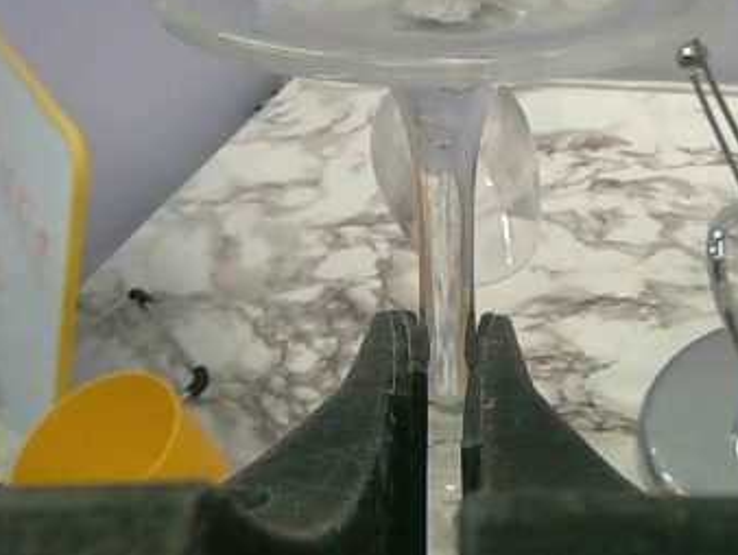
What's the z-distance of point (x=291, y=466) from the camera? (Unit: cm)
8.7

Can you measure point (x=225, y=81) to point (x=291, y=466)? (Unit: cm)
94.4

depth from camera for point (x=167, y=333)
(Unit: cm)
72.6

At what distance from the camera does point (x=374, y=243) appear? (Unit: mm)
706

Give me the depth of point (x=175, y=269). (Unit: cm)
79.1

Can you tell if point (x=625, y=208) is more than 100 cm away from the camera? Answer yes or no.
no

